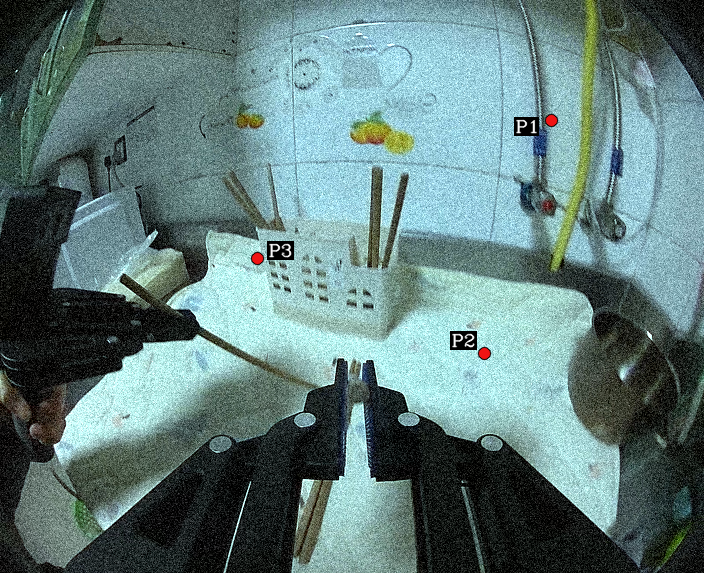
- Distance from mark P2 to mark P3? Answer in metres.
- 0.41 m.
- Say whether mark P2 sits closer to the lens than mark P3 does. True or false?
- True.
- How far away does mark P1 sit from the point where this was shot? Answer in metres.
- 0.25 m.
